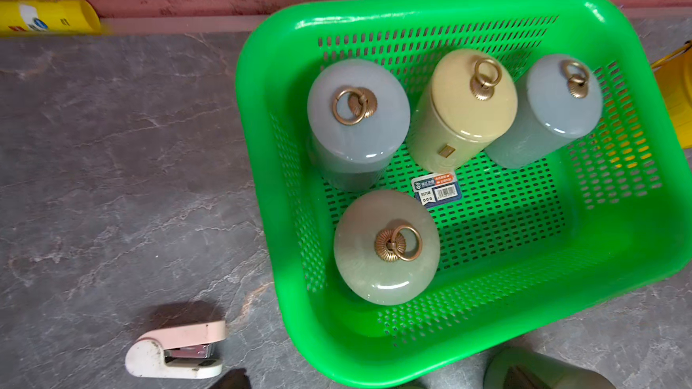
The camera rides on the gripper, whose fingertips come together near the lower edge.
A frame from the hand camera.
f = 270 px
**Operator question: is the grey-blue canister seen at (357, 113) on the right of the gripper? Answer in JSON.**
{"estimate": false}

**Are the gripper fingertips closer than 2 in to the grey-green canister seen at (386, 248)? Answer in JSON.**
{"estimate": false}

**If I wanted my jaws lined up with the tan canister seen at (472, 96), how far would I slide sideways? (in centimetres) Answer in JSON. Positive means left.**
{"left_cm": -8}

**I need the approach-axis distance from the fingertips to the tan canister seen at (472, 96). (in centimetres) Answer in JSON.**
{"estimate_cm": 18}

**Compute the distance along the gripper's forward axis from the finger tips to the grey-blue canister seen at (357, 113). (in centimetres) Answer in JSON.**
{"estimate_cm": 15}

